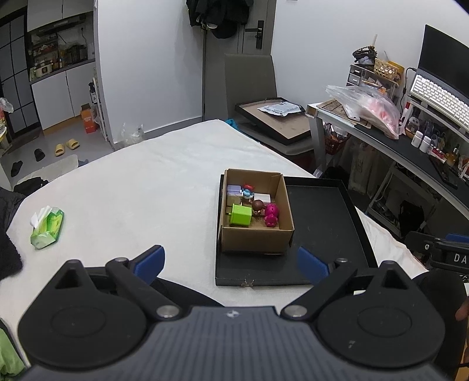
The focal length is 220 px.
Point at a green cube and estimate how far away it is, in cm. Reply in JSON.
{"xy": [240, 214], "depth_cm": 49.7}
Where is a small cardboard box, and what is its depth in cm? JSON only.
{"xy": [256, 239], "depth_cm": 42.8}
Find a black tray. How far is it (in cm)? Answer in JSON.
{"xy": [322, 223], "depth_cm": 55.2}
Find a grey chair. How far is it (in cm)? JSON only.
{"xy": [252, 85], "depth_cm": 107.5}
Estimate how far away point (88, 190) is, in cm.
59.5
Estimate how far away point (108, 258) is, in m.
0.431
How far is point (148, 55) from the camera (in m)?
1.287
